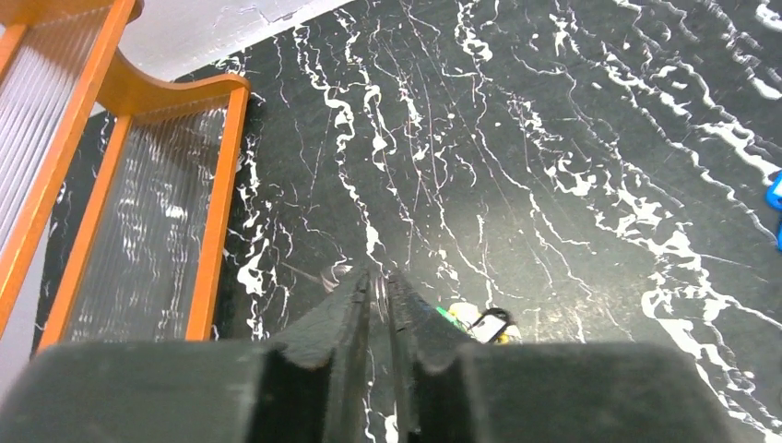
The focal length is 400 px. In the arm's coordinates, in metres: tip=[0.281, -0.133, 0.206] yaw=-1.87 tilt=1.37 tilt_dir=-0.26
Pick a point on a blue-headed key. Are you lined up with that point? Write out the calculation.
Blue-headed key: pixel (775, 191)
Where the gripper would land if lowered vertically: (435, 357)
Error right in the image ≈ 0.269 m
Error up in the image ≈ 0.109 m
Image right, in the arm's axes = (cos(yaw), sin(yaw)) = (cos(-1.87), sin(-1.87)) = (-0.295, -0.956)
Image up, in the arm's axes = (-sin(yaw), cos(yaw)) = (0.956, -0.295)
Move = error right × image right + error up × image up = 0.269 × (-0.295, -0.956) + 0.109 × (0.956, -0.295) = (0.025, -0.289) m
Target = tip + move = (0.281, -0.133) + (0.025, -0.289) = (0.306, -0.422) m
Length of the move = √(0.025² + (-0.289)²) = 0.290 m
Lined up (within 0.02 m)? 0.290 ≥ 0.02, so no
